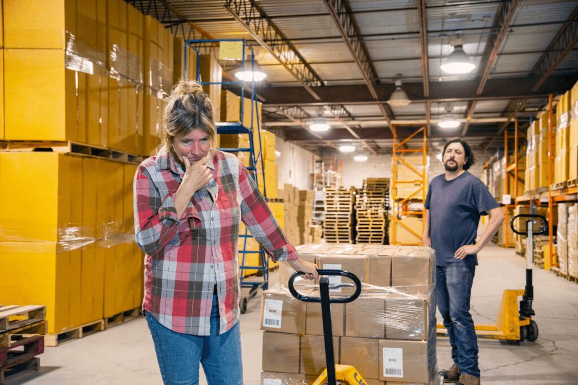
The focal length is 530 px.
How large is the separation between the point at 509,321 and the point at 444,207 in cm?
219

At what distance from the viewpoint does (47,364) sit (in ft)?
16.1

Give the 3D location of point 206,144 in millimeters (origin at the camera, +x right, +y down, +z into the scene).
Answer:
(-308, -179, 1967)

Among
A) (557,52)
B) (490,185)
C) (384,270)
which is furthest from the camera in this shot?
(490,185)

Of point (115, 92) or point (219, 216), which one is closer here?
point (219, 216)

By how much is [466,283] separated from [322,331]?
1.46 meters

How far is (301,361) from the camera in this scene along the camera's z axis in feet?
10.6

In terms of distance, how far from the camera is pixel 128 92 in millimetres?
6664

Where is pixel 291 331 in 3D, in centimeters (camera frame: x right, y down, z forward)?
(2, 86, 327)

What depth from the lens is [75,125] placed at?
561 centimetres

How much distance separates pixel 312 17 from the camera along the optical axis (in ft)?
35.1

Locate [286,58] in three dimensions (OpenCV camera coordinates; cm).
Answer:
(-6, -329, 1295)

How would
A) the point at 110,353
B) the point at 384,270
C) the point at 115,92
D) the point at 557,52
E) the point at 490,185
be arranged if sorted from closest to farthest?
1. the point at 384,270
2. the point at 110,353
3. the point at 115,92
4. the point at 557,52
5. the point at 490,185

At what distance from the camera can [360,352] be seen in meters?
3.19

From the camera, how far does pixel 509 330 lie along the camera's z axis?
18.6 ft

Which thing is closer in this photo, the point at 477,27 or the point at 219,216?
the point at 219,216

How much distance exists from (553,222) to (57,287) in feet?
43.9

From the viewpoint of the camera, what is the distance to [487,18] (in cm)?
1063

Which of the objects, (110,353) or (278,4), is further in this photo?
(278,4)

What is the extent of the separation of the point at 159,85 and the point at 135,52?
74 centimetres

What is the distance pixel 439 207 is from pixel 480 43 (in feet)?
30.0

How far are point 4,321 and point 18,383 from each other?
53cm

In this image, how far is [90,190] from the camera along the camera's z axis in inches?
234
